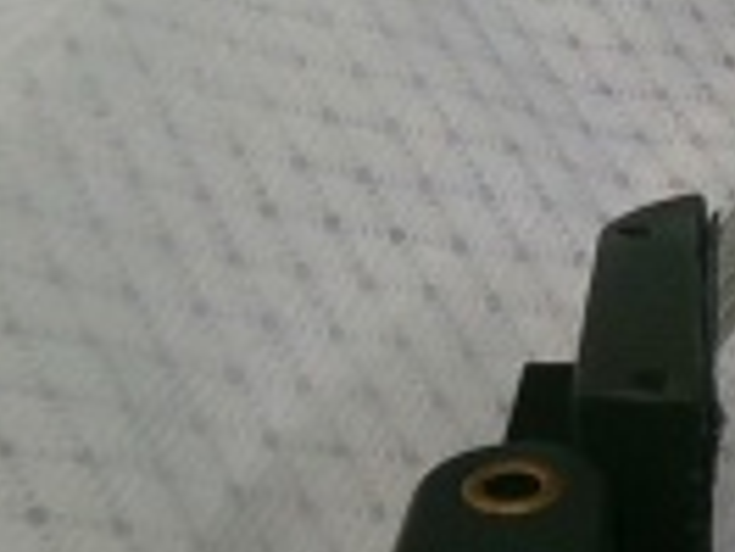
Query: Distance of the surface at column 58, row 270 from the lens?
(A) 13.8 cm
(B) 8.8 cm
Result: A
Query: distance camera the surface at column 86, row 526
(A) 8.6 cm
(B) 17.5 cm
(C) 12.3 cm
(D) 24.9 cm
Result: C
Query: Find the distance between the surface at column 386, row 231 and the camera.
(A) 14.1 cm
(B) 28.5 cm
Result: A
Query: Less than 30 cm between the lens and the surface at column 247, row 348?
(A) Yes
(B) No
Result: A
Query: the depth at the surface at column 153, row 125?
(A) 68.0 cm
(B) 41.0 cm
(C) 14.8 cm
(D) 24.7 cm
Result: C
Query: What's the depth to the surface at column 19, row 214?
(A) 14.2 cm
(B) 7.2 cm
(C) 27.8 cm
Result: A
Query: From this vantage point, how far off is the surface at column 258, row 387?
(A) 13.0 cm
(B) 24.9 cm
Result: A
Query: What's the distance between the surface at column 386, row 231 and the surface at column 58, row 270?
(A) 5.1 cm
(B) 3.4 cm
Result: B
